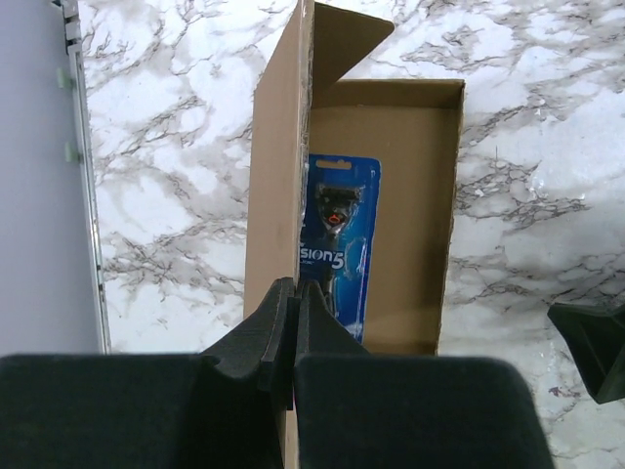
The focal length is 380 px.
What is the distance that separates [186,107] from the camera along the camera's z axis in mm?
448

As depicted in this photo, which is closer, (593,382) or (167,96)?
(593,382)

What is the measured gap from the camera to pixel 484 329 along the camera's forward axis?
365mm

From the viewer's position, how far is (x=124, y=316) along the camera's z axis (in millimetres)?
492

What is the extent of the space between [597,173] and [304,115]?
1.037 feet

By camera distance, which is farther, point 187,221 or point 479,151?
point 187,221

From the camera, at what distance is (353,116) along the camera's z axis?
37.7cm

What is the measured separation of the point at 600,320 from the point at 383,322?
0.183 metres

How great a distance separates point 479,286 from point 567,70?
20.7 cm

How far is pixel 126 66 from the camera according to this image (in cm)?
47.0

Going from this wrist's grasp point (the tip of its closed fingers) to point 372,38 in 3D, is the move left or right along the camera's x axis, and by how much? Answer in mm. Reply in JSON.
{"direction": "right", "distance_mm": 39}

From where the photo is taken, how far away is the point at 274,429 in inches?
2.53

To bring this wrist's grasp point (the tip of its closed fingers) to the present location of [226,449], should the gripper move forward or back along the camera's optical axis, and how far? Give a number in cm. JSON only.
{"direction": "back", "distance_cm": 10.5}

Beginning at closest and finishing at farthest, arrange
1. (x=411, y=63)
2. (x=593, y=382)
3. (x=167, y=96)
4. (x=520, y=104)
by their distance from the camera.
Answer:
(x=593, y=382) < (x=520, y=104) < (x=411, y=63) < (x=167, y=96)

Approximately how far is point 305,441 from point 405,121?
1.208 ft

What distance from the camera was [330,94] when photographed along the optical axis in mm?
354

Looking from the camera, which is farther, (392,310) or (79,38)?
(79,38)

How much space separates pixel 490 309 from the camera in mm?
363

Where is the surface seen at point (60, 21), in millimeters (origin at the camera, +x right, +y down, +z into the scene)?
(-355, -301, 526)

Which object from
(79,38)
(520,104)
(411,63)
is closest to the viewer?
(520,104)

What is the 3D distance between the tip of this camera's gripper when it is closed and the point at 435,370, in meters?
0.118

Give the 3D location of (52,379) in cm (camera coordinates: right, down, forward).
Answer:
(-2.2, 1.2, 3.2)

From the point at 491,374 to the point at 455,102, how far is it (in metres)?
0.357

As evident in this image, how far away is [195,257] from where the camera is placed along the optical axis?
45.5cm

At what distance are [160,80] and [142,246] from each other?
0.203 metres

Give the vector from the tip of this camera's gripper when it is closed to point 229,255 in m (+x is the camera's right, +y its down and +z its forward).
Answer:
(-0.093, 0.000, 0.293)

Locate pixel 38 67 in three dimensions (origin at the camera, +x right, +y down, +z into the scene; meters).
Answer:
(-0.364, -0.225, 0.498)
